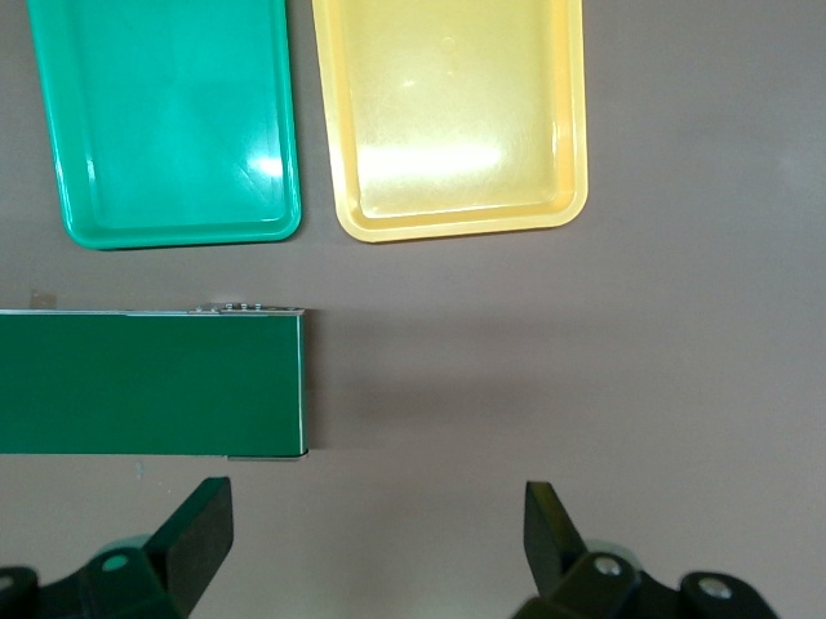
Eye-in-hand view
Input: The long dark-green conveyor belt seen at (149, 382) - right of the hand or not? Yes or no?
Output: No.
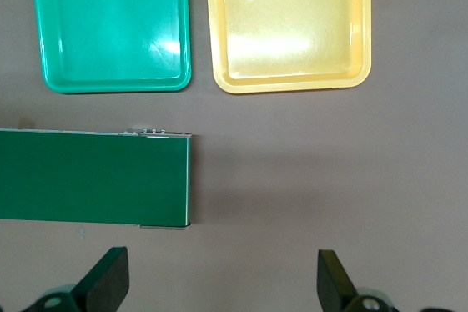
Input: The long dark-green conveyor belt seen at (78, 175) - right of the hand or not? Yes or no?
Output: No.
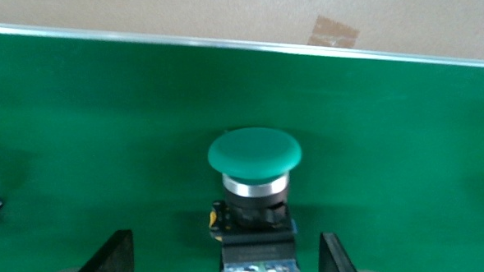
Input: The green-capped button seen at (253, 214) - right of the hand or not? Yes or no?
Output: Yes.
